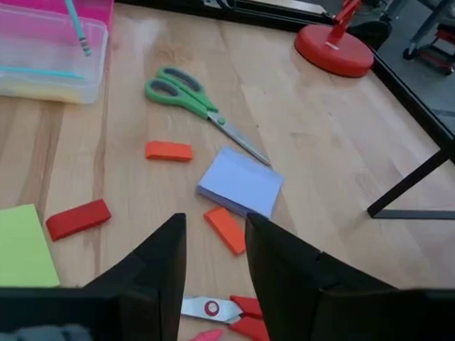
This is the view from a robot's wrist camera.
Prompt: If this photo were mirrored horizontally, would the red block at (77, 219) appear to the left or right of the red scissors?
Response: Right.

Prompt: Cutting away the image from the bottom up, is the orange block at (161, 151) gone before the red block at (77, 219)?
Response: No.

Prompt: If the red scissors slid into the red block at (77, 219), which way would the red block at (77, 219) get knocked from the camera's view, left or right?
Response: Left.

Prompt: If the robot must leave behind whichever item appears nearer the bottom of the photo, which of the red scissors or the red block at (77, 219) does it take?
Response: The red block.

